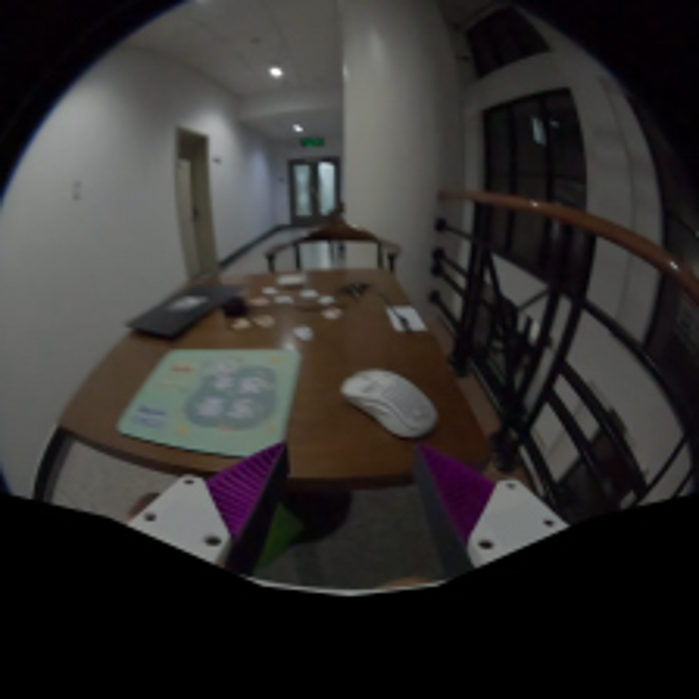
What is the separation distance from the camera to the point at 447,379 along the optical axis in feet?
1.024

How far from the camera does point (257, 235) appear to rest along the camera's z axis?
5.525m

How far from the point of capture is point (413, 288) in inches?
64.29

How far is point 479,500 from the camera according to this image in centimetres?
9.0

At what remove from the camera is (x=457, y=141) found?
1.185 meters

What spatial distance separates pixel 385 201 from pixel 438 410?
1.487 m

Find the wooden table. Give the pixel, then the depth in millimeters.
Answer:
[313, 432], 247 millimeters

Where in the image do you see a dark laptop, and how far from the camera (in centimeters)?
(173, 313), 47.9 centimeters

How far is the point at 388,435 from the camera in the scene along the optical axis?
243 mm

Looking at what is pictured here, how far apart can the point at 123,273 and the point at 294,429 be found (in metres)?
2.662

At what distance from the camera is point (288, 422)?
0.256 m

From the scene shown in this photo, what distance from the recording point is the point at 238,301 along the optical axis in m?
0.486

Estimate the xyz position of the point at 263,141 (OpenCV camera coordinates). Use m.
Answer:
(-2.074, -4.961, 4.878)

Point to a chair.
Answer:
(329, 251)

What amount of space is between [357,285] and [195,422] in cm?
44.8

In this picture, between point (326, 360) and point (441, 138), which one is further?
point (441, 138)

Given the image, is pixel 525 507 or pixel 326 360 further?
pixel 326 360

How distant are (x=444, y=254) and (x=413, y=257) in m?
0.201

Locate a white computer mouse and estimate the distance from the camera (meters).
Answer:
[388, 400], 0.261 meters

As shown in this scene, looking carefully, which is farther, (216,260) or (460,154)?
(216,260)

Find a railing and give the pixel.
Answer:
[547, 266]

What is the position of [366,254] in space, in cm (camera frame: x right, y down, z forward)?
(11.3, -64.1, 178.4)

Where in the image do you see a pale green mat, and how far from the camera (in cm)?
(213, 391), 29.1 cm
